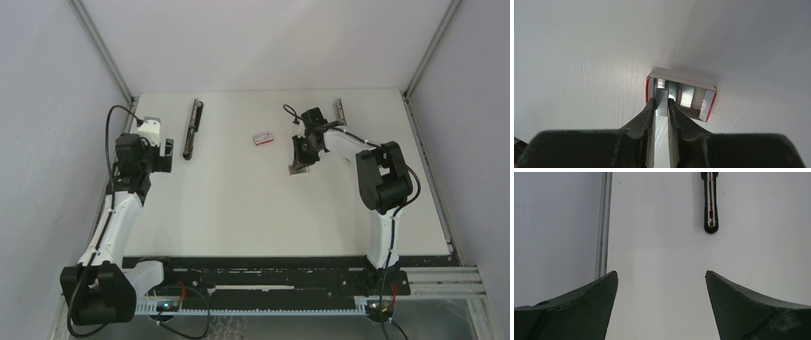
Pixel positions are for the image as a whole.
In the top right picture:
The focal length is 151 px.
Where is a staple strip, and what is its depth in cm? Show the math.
Pixel: (661, 98)
Edge pixels: (660, 116), (662, 88)
Span in the image = sqrt((662 - 660)**2 + (116 - 88)**2) = 28 px
True span ~ 2.6 cm
Distance = focal length * true span / span in the image = 151 * 2.6 / 28 = 14.0 cm
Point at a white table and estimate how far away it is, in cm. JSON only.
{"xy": [584, 52], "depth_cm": 17.4}
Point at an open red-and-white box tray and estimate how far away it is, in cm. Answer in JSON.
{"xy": [682, 81], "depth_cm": 14.7}
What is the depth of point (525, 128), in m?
0.331
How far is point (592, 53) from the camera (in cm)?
17.0
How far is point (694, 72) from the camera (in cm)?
14.2
